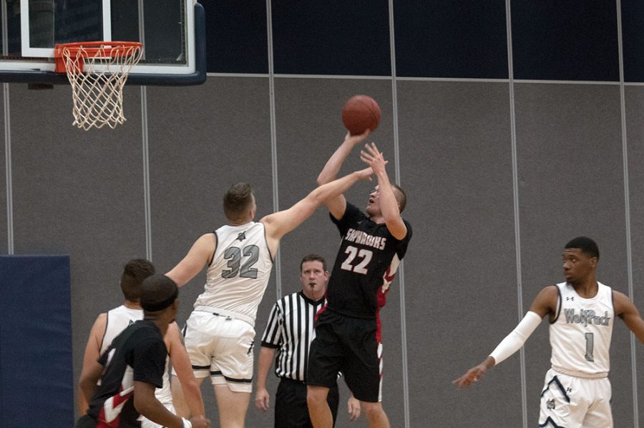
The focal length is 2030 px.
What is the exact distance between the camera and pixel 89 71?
16.7 m

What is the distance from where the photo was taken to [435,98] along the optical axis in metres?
24.0

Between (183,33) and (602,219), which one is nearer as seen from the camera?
(183,33)

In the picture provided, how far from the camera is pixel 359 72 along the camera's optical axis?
23.5m

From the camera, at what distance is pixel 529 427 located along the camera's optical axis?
23.9 m

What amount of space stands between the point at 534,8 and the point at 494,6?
603 millimetres

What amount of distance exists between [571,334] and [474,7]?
10.5 m

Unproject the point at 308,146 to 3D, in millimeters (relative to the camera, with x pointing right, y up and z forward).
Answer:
(-157, 759, 22922)

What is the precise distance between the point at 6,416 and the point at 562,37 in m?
9.02

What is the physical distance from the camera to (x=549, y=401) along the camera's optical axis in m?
14.4

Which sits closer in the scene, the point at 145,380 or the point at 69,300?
the point at 145,380

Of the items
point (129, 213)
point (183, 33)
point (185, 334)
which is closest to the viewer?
point (185, 334)

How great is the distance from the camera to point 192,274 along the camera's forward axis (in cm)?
1440

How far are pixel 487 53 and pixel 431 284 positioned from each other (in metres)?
3.00

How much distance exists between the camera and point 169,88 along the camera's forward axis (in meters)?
22.0

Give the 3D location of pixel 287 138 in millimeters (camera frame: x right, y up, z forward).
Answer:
(-389, 850, 22781)

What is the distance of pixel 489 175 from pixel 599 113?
1849 mm

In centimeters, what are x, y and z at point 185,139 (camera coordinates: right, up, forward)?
(-148, 81, 2200)

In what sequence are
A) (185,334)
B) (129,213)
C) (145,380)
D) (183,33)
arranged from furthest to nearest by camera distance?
1. (129,213)
2. (183,33)
3. (185,334)
4. (145,380)

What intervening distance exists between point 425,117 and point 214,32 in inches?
114

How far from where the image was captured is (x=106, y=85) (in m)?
16.6

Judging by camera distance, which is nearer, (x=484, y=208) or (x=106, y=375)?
(x=106, y=375)

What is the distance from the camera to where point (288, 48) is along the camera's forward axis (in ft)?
75.5
